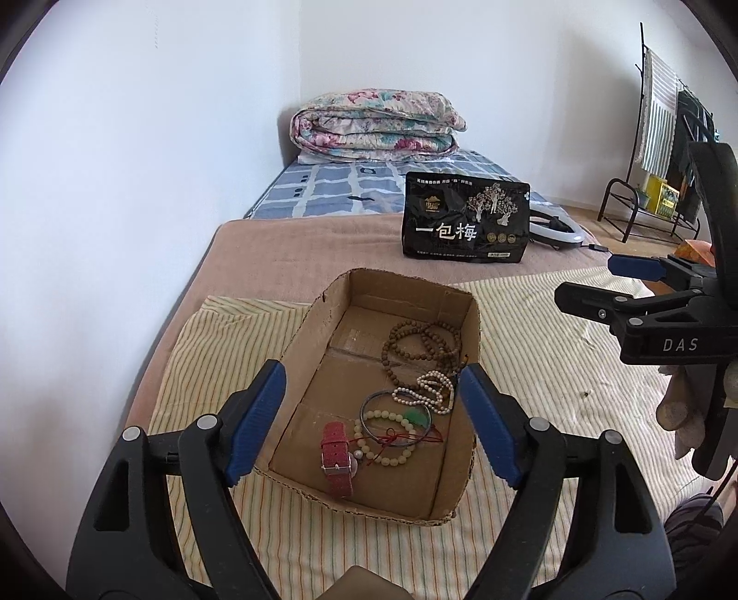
how far is it the brown blanket @ (295, 259) to the black snack bag @ (464, 222)
Report lengths in cm. Just the number. Answer: 30.4
What distance separates the red watch @ (338, 457) from the camera? Report lengths in cm. Just the number. Answer: 18.1
What is the depth value of the black snack bag @ (464, 222)? Report lengths in cm. Just the number. Answer: 46.9
Along the optical axis, what's the offset from the spot at pixel (514, 474) to the brown blanket @ (295, 259)? Report lengths in cm. Just the number. Answer: 43.1
closer to camera: the folded floral quilt @ (375, 122) or the cardboard box @ (475, 332)? Answer: cardboard box
whats closer to the camera the striped cloth @ (222, 350) or the spot at pixel (389, 75) Answer: striped cloth @ (222, 350)
